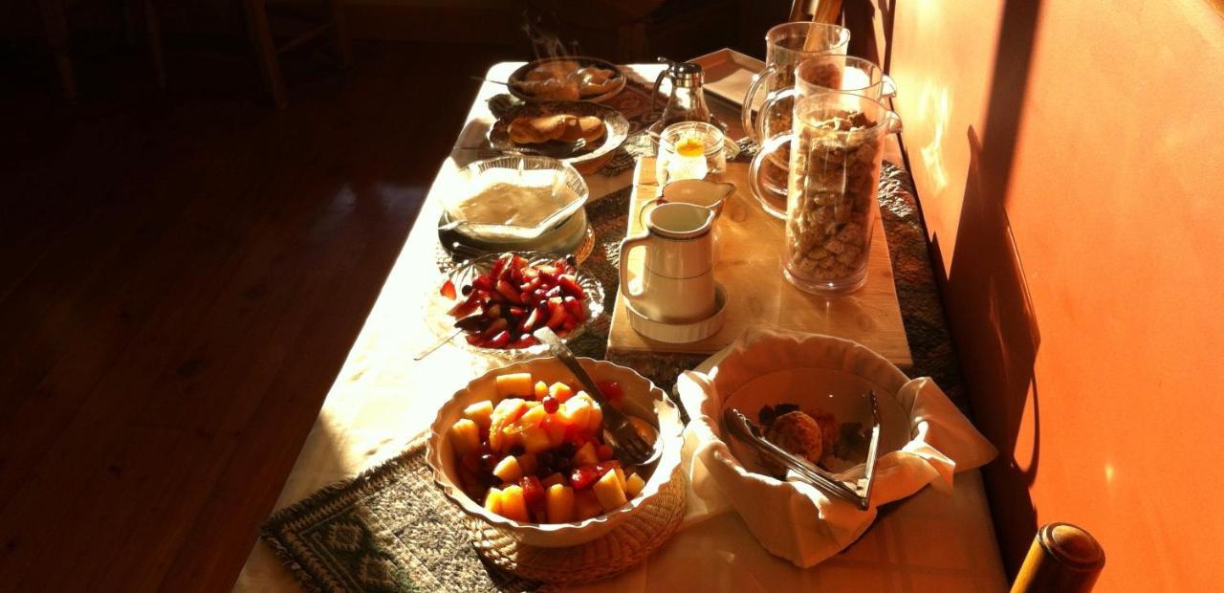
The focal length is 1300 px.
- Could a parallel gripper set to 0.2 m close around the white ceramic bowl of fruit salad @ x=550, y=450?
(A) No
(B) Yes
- A
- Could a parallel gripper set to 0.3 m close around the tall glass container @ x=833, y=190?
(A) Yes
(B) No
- A
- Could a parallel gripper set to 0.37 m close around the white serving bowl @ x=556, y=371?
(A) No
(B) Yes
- B
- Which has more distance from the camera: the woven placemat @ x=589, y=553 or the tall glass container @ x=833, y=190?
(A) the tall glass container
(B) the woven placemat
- A
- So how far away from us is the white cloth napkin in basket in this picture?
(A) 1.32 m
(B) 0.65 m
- A
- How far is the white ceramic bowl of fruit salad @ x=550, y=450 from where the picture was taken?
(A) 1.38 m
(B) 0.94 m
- A
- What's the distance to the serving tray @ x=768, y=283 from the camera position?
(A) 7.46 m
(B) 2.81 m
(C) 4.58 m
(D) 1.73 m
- D
